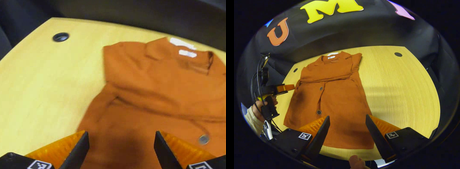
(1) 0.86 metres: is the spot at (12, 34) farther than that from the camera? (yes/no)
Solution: No
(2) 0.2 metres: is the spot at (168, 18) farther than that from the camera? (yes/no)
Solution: Yes
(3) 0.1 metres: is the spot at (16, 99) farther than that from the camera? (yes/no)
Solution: Yes
